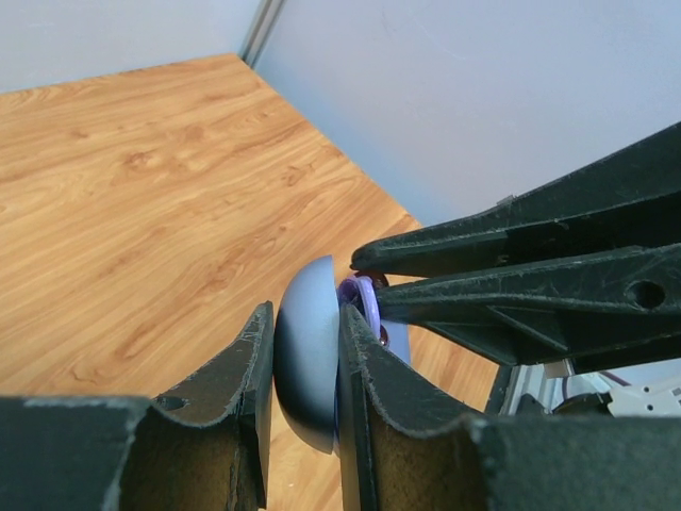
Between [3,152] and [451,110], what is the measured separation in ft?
2.075

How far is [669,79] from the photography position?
0.627 metres

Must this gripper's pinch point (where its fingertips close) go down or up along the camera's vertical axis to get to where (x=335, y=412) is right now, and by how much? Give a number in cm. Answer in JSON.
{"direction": "down", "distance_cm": 2.4}

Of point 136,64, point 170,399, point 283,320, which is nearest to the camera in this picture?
point 170,399

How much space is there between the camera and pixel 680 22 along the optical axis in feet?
1.961

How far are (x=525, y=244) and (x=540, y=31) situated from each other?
2.107 ft

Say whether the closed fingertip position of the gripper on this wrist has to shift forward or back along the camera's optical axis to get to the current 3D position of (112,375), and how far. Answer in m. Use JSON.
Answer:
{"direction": "forward", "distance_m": 0.252}

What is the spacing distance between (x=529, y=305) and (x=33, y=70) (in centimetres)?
62.7

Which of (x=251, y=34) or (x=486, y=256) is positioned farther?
(x=251, y=34)

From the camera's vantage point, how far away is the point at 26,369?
0.366 meters

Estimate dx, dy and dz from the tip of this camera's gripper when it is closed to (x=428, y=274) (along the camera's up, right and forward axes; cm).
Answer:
(1.2, 4.0, 1.0)

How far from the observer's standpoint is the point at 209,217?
0.576 m

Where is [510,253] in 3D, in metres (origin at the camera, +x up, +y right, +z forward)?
(0.001, 0.056, 0.155)

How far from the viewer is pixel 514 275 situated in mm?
141

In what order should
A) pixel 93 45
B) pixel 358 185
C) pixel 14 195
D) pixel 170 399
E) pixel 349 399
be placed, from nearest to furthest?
pixel 170 399 → pixel 349 399 → pixel 14 195 → pixel 93 45 → pixel 358 185

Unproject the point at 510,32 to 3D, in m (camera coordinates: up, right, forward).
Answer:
(0.324, 0.245, 0.682)

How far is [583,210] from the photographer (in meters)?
0.144

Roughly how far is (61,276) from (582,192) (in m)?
0.449

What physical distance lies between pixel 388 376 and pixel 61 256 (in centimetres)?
45.5

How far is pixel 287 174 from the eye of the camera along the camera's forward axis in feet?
2.360

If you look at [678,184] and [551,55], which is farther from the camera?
[551,55]

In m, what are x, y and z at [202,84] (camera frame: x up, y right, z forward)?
(0.280, -0.226, 0.741)

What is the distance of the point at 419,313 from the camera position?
0.503 feet

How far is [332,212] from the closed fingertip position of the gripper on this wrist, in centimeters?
57.6

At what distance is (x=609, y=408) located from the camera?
1.692 feet

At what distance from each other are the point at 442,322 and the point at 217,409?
0.111m

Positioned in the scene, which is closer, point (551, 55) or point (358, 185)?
point (551, 55)
